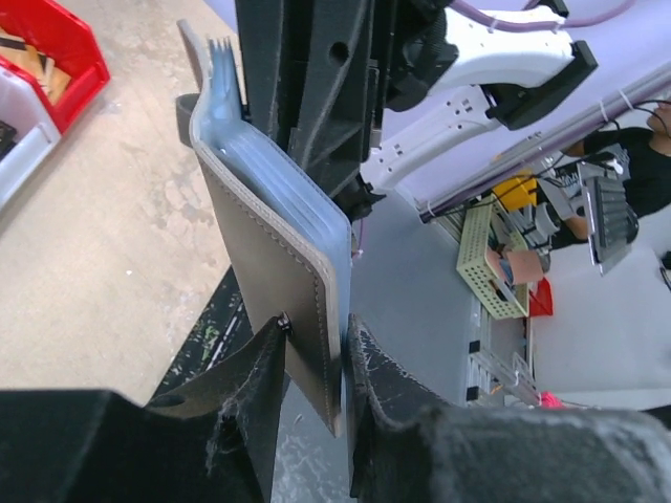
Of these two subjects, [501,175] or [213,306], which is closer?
[213,306]

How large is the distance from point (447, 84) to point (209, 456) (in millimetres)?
364

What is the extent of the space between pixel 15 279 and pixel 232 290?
23.7 cm

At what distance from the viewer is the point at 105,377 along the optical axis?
41.2 centimetres

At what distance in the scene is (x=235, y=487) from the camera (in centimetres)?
7.1

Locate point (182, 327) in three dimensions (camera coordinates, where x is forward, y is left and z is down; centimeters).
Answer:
(48.9, 19.0, 8.7)

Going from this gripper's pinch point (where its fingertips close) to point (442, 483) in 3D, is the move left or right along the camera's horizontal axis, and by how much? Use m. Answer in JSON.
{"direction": "right", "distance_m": 0.017}

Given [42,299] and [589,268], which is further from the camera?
[589,268]

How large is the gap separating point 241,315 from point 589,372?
290.7 centimetres

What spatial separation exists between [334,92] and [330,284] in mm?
86

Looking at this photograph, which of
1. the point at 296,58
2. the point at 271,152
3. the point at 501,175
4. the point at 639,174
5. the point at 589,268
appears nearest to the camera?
the point at 271,152

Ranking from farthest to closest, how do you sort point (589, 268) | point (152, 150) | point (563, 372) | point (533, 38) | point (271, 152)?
point (589, 268) → point (563, 372) → point (152, 150) → point (533, 38) → point (271, 152)

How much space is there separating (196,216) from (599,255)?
2.140ft

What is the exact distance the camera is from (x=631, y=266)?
9.782 ft

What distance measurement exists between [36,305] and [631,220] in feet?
3.720

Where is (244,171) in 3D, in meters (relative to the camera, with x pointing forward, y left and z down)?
(0.123, 0.029, -0.025)

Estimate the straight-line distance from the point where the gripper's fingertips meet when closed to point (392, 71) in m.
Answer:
0.209

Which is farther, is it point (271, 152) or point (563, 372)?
point (563, 372)

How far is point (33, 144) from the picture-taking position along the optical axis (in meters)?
0.409

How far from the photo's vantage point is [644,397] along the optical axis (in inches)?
92.58

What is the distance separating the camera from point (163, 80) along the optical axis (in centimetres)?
61.0

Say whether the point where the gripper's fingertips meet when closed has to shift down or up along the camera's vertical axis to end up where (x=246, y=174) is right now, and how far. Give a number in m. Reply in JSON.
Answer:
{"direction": "up", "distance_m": 0.049}

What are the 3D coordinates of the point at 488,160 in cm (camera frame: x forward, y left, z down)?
(88.8, -32.2, -20.6)

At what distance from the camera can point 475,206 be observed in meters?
1.139

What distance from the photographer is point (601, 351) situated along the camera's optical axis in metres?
2.741

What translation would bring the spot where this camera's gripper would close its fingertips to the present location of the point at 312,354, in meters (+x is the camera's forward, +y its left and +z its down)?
(-0.013, 0.001, 0.008)

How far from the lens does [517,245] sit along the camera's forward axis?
3.872 feet
